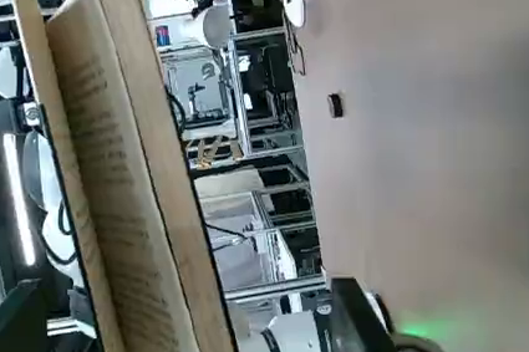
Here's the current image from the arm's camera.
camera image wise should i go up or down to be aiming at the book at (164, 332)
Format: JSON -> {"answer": "down"}
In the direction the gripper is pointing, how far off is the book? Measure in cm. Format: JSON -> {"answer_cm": 1.9}
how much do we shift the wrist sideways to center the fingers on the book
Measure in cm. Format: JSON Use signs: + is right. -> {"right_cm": -1.1}
